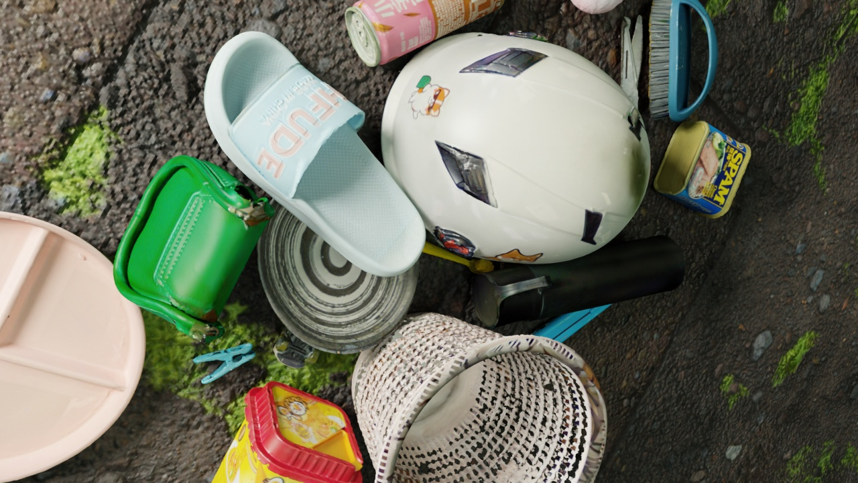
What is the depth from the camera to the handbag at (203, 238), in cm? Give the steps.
Edge pixels: (221, 168), (158, 316)
True size across the view ≈ 12.9 cm
Size in the image = √((221 − 158)² + (316 − 168)²) = 161 px
Focal length ≈ 620 px
Depth = focal length × true size / size in the image = 620 × 12.9 / 161 = 49.7 cm
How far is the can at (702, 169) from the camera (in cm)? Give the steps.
Edge pixels: (721, 131), (684, 205)
True size across the view ≈ 10.3 cm
Size in the image = √((721 − 684)² + (205 − 131)²) = 83 px
Depth = focal length × true size / size in the image = 620 × 10.3 / 83 = 76.9 cm
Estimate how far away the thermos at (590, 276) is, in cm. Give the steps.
Edge pixels: (472, 304), (684, 256)
True size across the view ≈ 24.0 cm
Size in the image = √((684 − 472)² + (304 − 256)²) = 217 px
Depth = focal length × true size / size in the image = 620 × 24.0 / 217 = 68.6 cm
